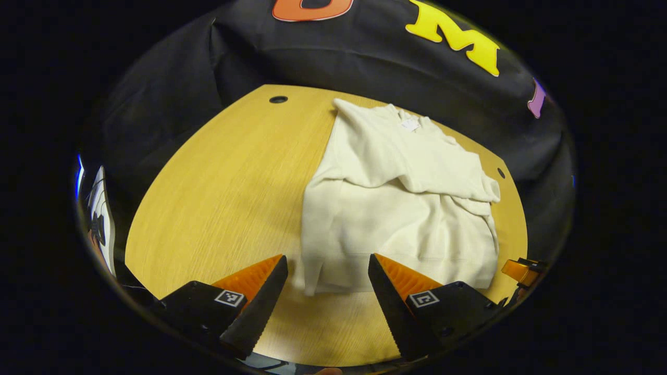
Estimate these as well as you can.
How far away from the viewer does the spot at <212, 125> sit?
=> Approx. 310 millimetres
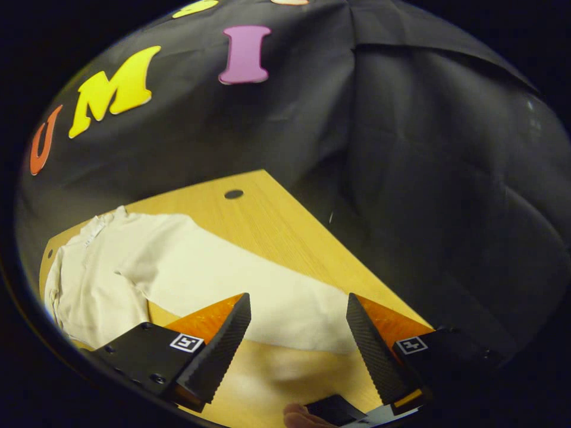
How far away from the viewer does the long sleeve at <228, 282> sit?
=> Approx. 266 millimetres
